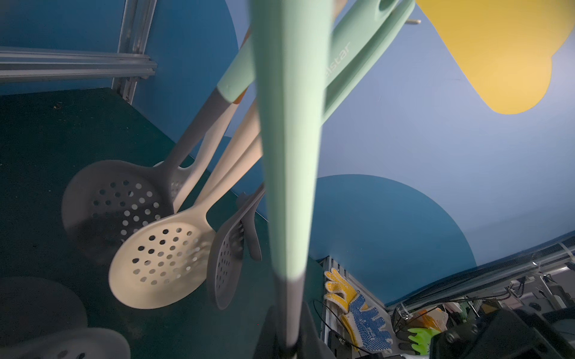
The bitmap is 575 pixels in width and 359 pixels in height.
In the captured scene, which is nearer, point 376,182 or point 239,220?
point 239,220

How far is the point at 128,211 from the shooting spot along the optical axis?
0.701 ft

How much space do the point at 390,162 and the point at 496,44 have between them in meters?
0.233

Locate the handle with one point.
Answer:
(288,156)

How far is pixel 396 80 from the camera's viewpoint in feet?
1.259

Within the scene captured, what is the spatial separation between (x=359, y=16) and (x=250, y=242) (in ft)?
0.769

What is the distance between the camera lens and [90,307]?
248mm

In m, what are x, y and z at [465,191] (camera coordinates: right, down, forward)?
(0.422, -0.007, 0.465)

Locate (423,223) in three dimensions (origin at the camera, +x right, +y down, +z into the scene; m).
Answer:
(0.367, 0.071, 0.529)

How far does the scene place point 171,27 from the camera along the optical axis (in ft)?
1.366

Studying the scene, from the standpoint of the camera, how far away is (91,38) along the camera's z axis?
0.369 meters

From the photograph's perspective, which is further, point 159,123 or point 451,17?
point 159,123

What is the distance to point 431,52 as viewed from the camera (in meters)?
0.353

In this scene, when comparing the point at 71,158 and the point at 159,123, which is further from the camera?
the point at 159,123

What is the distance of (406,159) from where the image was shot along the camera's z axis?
0.456 meters

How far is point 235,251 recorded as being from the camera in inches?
10.20

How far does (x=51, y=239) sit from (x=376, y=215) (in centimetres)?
62.3

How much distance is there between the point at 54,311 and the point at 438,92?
2.125ft
